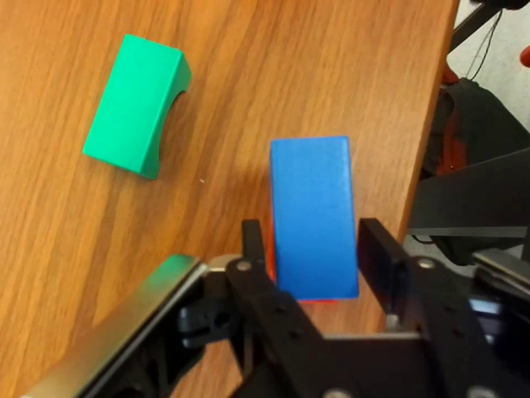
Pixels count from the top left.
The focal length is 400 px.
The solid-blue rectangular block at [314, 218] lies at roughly 6.0 in from the camera.
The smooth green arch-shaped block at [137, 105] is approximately 1.2 in in width.
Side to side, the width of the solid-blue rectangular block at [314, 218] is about 1.2 in.
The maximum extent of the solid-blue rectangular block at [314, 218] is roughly 2.4 in.
